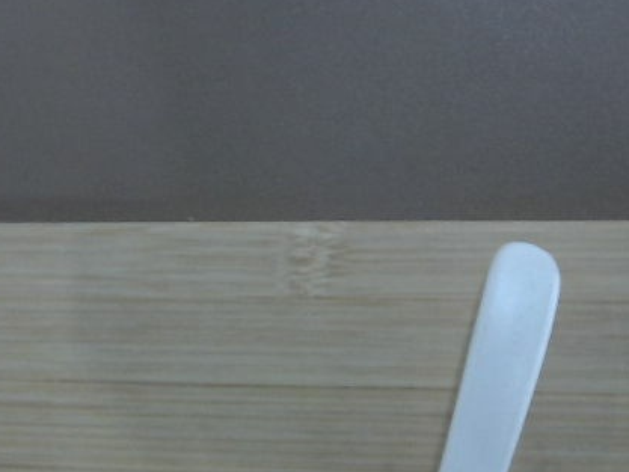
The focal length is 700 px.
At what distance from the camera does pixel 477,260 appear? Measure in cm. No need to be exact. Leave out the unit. 17
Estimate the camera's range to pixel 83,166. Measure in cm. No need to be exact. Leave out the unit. 21
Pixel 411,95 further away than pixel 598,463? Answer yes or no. Yes.
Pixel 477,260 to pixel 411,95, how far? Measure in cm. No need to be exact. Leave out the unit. 5
